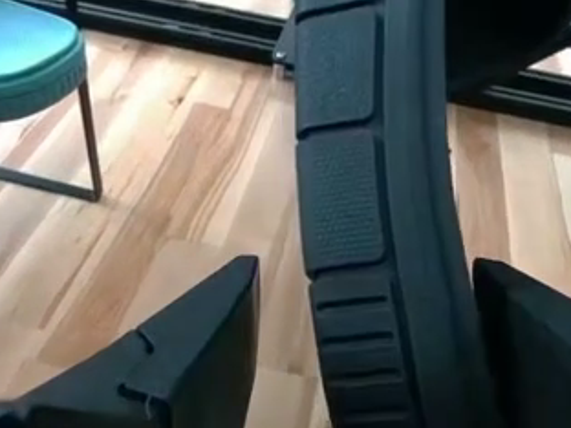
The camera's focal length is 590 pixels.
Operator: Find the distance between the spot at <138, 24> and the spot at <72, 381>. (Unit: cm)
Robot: around 64.4 cm
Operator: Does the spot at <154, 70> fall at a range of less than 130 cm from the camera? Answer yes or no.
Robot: yes
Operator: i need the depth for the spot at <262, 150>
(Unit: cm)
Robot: around 54.1 cm
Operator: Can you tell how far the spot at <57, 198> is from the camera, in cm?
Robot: around 47.9 cm
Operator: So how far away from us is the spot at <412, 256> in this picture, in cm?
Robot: around 8.3 cm
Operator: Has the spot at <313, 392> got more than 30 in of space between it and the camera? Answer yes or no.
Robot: no
